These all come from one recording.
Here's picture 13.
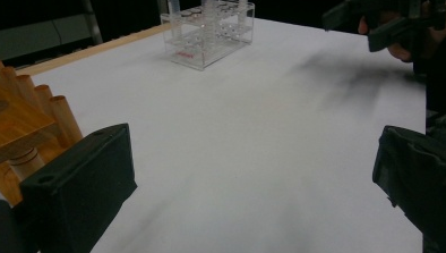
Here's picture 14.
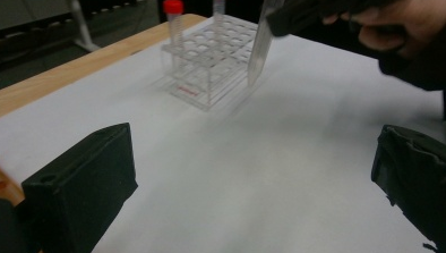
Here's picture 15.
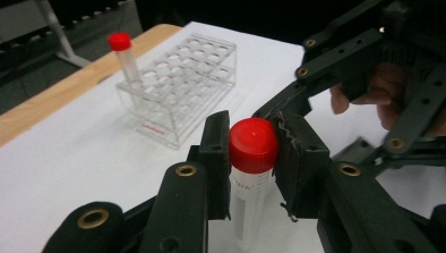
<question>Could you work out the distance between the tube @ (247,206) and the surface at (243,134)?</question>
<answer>About 3.9cm.</answer>
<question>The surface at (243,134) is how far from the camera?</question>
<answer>Somewhere near 8.6cm.</answer>
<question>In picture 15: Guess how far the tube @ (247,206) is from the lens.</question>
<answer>Its depth is about 10.8cm.</answer>
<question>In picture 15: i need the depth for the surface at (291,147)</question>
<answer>Roughly 7.5cm.</answer>
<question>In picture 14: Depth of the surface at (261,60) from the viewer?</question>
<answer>Maybe 24.8cm.</answer>
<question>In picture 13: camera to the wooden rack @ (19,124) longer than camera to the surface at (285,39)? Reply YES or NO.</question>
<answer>NO.</answer>
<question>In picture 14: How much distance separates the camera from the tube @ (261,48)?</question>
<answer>Depth: 23.4cm.</answer>
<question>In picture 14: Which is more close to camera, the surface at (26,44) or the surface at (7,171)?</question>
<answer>The surface at (7,171) is closest.</answer>
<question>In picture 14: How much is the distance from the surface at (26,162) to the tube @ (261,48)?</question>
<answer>~27.4cm</answer>
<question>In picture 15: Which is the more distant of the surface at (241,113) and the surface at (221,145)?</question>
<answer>The more distant is the surface at (241,113).</answer>
